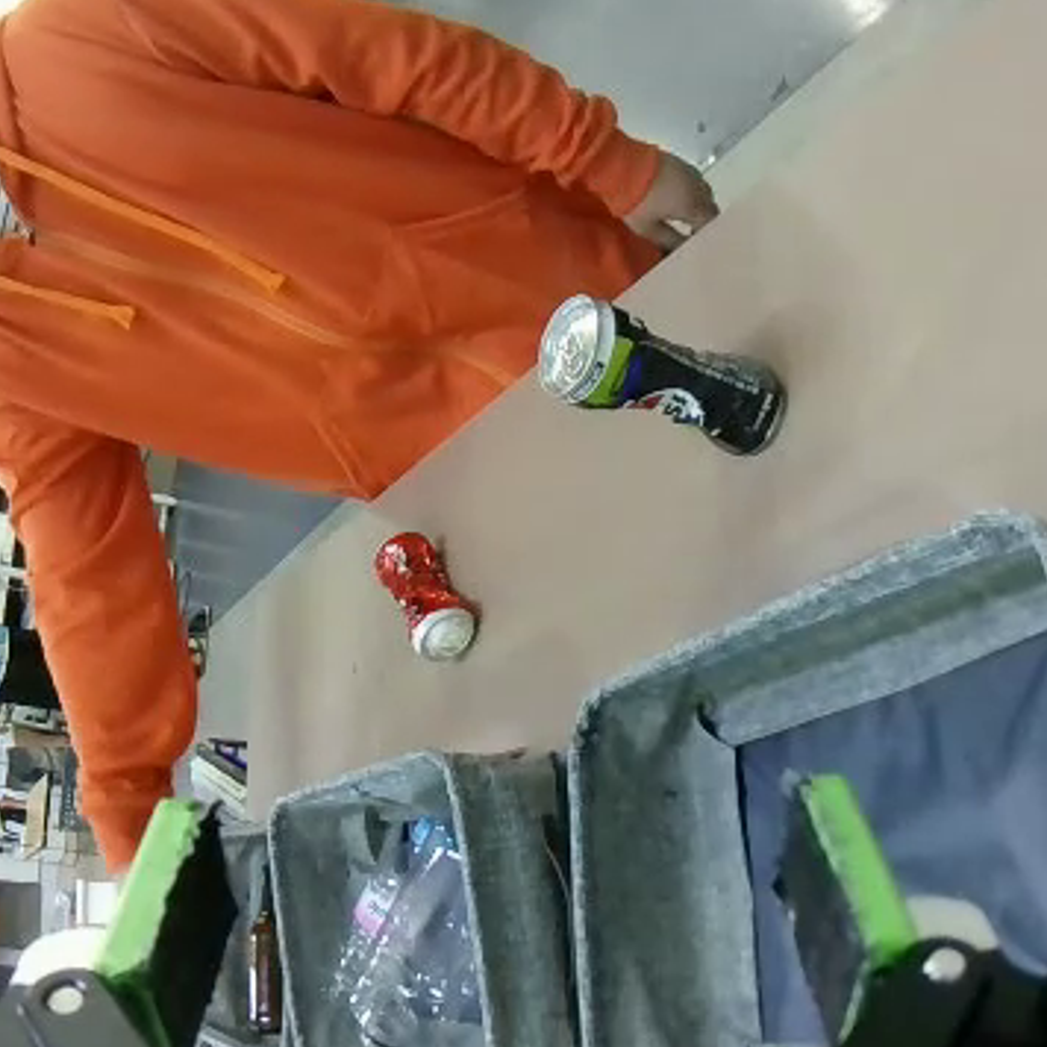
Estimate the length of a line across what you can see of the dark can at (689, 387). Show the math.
Physical size ≈ 14.3 cm
Endpoints: (541, 338), (784, 419)
Size in the image = √((784 - 541)² + (419 - 338)²) = 256 px
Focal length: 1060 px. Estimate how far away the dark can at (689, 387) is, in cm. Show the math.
Distance = focal length × physical size / size in the image = 1060 × 14.3 / 256 = 59.2 cm
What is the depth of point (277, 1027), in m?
0.932
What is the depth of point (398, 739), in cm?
90.4
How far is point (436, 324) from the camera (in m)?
0.905
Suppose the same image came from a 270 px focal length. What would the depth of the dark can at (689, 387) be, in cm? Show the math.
Distance = focal length × physical size / size in the image = 270 × 14.3 / 256 = 15.1 cm
